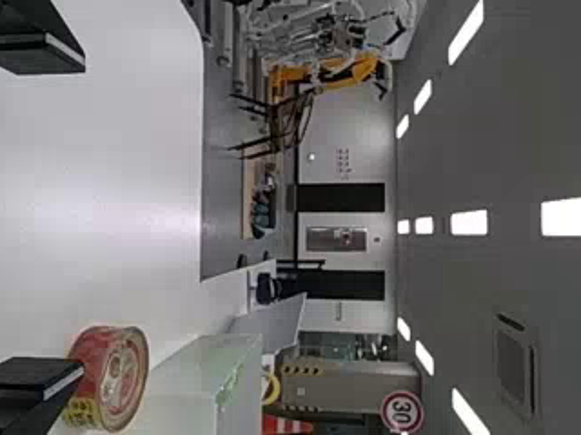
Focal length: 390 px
Q1. What depth does the camera see point x=443, y=113 at, in cm? Digits only.
A1. 645

Q2. How far is point x=167, y=348 from where the picture was taken, in cm? Digits only.
A2. 46

Q3. What distance separates point x=474, y=164 from the camera, in cm? Digits only.
A3. 497

Q4. What's farther from the viewpoint: point x=324, y=394 or point x=447, y=57?
A4. point x=324, y=394

Q5. depth check: point x=540, y=82 beyond point x=492, y=73? (yes/no)
A5. no

